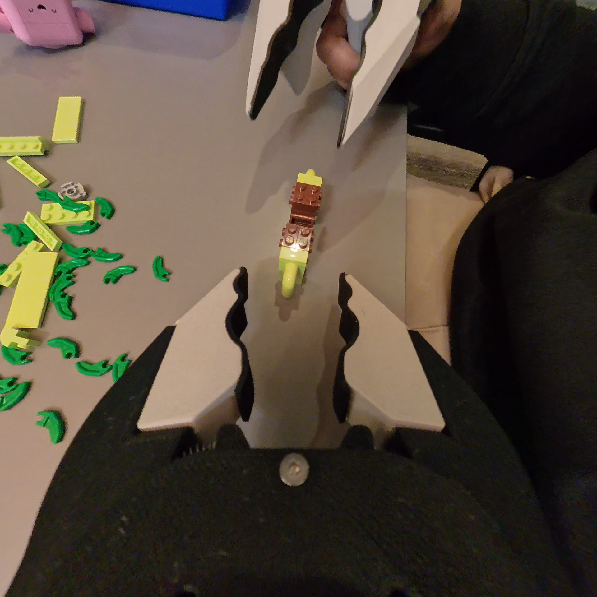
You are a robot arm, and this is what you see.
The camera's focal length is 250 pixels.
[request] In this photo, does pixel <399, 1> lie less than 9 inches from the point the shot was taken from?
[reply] Yes
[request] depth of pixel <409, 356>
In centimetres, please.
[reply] 8.1
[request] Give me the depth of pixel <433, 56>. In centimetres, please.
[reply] 20.0
